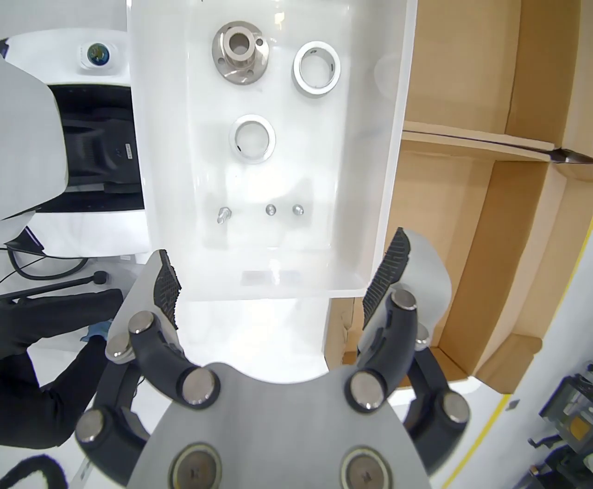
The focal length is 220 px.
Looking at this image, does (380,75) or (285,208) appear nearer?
(380,75)

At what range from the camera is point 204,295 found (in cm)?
19.4

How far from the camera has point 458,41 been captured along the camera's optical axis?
0.232 meters

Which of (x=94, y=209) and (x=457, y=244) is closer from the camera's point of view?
(x=457, y=244)

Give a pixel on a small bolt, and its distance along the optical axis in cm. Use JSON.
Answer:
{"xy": [223, 214], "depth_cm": 25.8}

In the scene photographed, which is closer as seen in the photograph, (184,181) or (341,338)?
(184,181)

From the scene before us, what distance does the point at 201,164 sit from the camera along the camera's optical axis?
0.822 ft

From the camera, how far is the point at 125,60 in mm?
478

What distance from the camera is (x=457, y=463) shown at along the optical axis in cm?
184.4

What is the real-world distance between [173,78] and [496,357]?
23.75 inches

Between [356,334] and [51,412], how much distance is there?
0.964m

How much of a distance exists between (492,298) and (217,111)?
1.384 feet

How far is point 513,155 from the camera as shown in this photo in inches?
8.93

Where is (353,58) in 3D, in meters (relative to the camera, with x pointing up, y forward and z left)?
(0.189, 0.226, -0.072)

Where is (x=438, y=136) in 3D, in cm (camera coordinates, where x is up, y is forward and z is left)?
(9.4, 20.0, -14.4)

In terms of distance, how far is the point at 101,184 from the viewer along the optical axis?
1.918 ft

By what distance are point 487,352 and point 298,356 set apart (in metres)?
0.283

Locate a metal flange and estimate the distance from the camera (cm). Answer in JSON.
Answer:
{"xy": [240, 54], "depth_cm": 20.6}

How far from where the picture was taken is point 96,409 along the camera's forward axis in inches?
2.38
